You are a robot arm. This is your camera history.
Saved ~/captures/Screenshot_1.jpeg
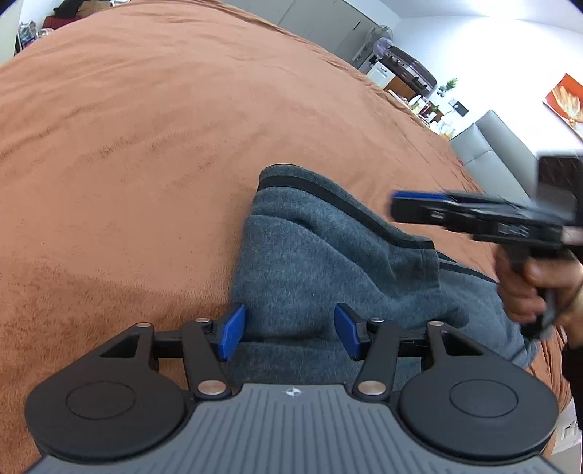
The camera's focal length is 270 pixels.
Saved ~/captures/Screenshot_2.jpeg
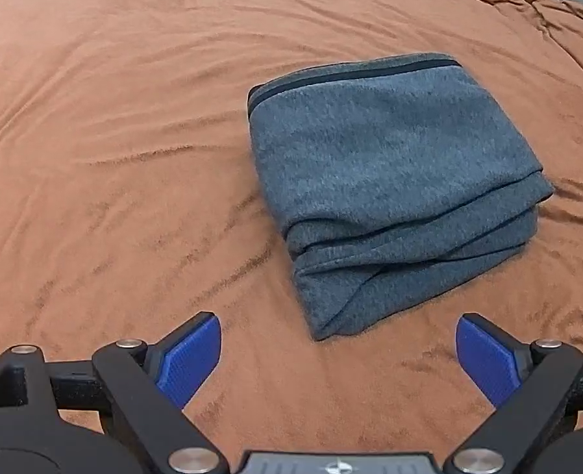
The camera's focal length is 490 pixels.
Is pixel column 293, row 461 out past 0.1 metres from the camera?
No

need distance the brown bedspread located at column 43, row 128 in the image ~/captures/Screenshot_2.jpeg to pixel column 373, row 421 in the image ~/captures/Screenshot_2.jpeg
Roughly 0.42 metres

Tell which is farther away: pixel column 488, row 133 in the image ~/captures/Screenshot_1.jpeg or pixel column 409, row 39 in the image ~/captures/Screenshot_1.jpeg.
Pixel column 409, row 39 in the image ~/captures/Screenshot_1.jpeg

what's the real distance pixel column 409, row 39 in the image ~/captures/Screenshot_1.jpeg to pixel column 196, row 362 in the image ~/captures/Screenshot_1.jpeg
Roughly 3.37 metres

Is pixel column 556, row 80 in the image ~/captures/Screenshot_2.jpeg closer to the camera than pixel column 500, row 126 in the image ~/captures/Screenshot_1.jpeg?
Yes

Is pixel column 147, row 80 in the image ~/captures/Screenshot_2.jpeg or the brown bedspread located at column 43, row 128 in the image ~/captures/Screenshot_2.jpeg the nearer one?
The brown bedspread located at column 43, row 128 in the image ~/captures/Screenshot_2.jpeg

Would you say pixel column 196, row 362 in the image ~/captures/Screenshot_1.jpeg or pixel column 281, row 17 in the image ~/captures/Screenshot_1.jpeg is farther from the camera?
Pixel column 281, row 17 in the image ~/captures/Screenshot_1.jpeg

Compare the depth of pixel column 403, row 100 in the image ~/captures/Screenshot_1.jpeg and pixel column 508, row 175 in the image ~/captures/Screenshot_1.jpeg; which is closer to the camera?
Pixel column 508, row 175 in the image ~/captures/Screenshot_1.jpeg

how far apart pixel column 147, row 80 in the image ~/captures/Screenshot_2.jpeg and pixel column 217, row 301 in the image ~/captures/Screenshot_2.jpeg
Roughly 0.33 metres

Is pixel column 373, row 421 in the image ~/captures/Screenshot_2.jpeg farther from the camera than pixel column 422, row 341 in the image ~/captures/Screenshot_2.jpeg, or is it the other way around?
Pixel column 422, row 341 in the image ~/captures/Screenshot_2.jpeg

